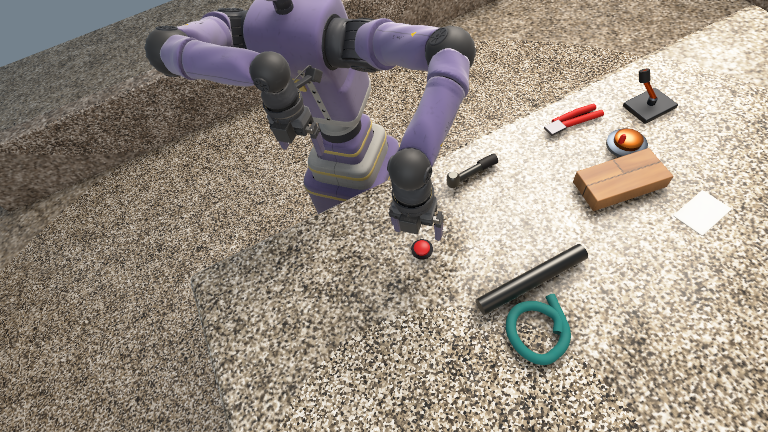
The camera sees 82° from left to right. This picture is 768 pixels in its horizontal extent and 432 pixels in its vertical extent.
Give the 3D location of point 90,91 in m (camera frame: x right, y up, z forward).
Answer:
(-1.739, 0.738, 2.639)

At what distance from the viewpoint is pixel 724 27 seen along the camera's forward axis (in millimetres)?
1113

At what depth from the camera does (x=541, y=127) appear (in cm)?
101.9

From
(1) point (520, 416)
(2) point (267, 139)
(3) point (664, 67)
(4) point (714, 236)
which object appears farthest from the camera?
(2) point (267, 139)

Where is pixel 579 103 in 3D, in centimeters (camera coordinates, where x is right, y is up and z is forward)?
(45.8, 26.3, 104.3)

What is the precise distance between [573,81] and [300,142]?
4.456 feet

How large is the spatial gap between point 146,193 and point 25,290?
63.1 cm

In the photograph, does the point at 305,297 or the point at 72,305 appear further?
the point at 72,305

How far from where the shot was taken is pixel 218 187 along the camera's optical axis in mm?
2095

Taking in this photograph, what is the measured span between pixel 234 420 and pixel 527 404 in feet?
1.610

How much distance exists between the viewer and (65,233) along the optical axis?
206.9 cm

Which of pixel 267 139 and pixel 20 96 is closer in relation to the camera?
pixel 267 139

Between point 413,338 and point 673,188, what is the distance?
599 mm

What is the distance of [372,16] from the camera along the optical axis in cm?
229.1

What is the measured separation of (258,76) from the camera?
698 mm

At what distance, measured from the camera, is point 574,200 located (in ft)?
2.967

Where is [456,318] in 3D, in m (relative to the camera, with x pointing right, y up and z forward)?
(0.131, -0.185, 0.806)

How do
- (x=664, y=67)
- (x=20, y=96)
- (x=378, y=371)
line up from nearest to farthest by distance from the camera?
(x=378, y=371)
(x=664, y=67)
(x=20, y=96)

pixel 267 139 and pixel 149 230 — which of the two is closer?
pixel 149 230

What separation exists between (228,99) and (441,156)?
5.326ft

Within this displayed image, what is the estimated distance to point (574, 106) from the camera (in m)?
1.040

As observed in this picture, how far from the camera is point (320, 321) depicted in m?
0.838

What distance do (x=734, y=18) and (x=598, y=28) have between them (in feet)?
4.350
